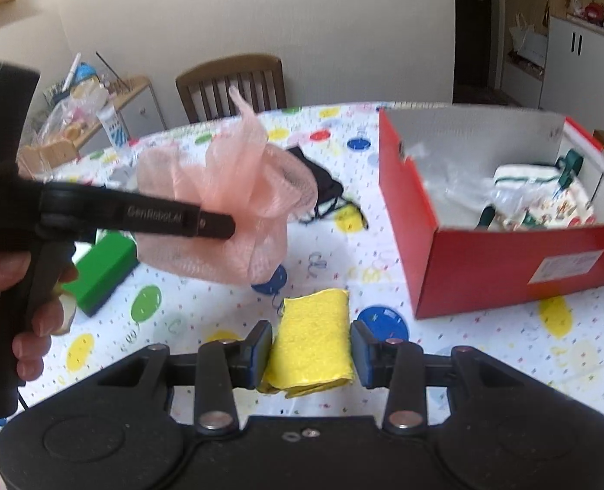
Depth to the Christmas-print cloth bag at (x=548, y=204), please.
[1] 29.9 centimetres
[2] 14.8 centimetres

1

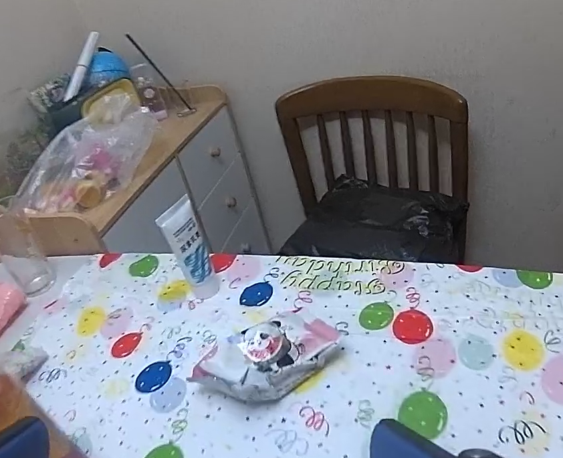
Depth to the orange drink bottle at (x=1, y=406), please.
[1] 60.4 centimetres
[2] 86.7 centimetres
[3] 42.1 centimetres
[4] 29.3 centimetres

4

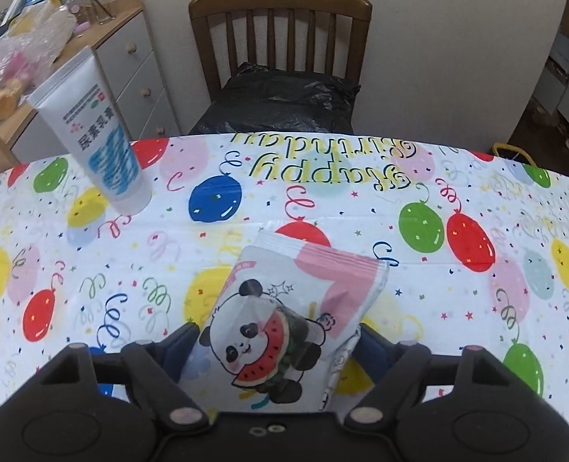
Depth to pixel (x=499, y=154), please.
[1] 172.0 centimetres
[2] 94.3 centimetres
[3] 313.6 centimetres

2

